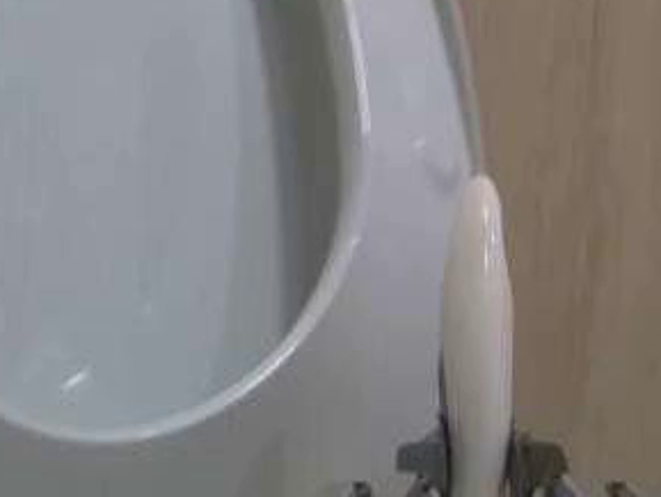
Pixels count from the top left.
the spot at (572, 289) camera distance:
647 mm
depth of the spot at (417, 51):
371 mm
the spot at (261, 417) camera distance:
260 mm
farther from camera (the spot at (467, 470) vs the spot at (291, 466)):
the spot at (291, 466)
